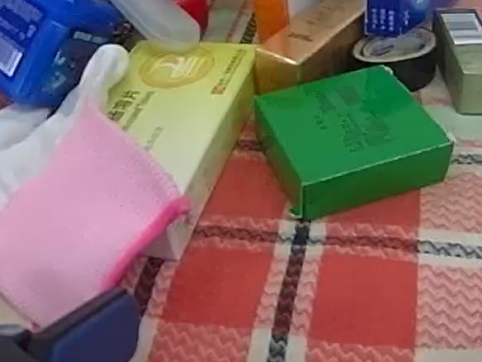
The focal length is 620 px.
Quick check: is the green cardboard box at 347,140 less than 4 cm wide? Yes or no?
no
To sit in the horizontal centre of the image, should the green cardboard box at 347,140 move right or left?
left
